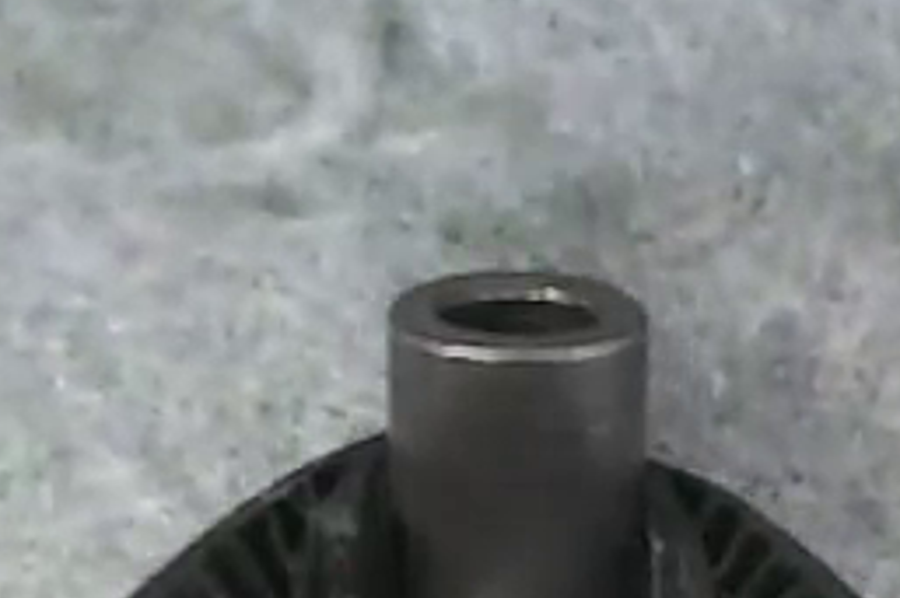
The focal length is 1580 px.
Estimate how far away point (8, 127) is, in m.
0.124
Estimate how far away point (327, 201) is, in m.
0.126
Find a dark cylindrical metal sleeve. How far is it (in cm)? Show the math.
Pixel: (516, 368)
Opposite edges: (404, 538), (635, 538)
Size in pixels = 635 - 404 = 231 px
Actual size ≈ 1.7 cm
Distance = focal length · actual size / size in pixels = 1580 · 1.7 / 231 = 11.6 cm
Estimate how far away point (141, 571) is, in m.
0.132
